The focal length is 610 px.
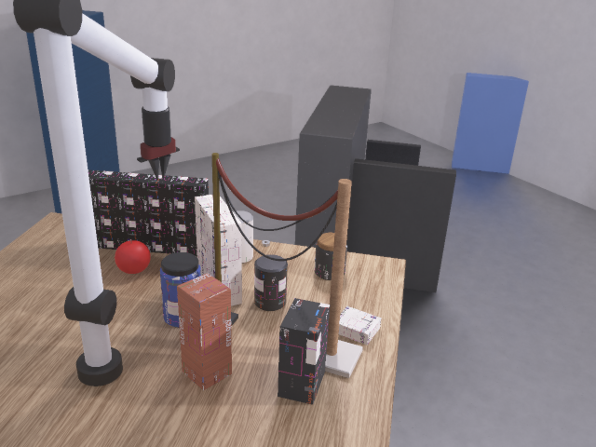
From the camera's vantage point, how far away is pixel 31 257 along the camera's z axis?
1.546 meters

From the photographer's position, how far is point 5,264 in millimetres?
1511

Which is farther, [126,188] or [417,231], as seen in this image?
[417,231]

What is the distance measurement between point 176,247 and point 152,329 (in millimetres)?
316

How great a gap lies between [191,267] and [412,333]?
1.669m

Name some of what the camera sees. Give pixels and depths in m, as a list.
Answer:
- can (270, 283): 1.340 m
- box (146, 209): 1.534 m

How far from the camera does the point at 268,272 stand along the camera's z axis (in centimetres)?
132.7

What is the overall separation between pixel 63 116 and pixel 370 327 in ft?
2.411

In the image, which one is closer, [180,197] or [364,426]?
[364,426]

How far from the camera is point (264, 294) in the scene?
53.39 inches

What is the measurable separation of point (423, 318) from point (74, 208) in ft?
6.903

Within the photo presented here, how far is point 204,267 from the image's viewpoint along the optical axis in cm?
143.7

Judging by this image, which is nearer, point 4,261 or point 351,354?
point 351,354

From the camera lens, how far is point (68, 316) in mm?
1090

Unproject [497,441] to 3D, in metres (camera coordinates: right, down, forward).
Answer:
(0.715, 0.782, 2.165)

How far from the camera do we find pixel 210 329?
1099mm

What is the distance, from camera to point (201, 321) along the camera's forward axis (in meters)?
1.075

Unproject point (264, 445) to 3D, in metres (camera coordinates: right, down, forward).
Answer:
(-0.058, 0.378, 1.035)
